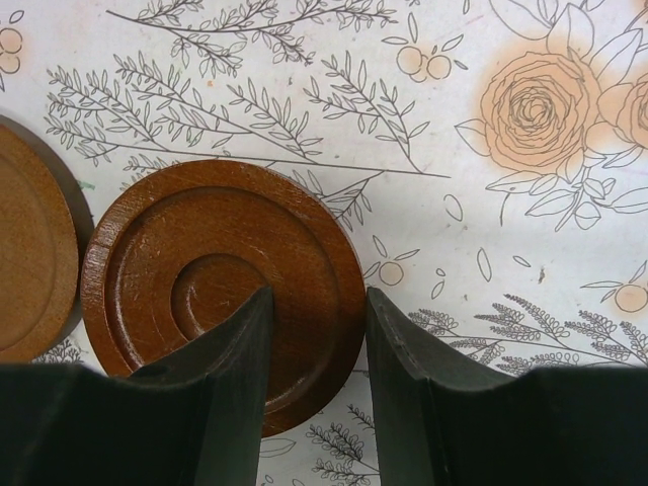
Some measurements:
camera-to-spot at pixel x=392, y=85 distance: 14.1 cm
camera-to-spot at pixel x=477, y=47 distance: 13.6 cm
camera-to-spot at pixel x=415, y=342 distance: 9.3 cm
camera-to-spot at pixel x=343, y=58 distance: 14.1 cm
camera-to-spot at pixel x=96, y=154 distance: 15.4 cm
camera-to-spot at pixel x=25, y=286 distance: 15.7 cm
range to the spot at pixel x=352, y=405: 16.3 cm
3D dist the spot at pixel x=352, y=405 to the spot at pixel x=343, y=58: 13.4 cm
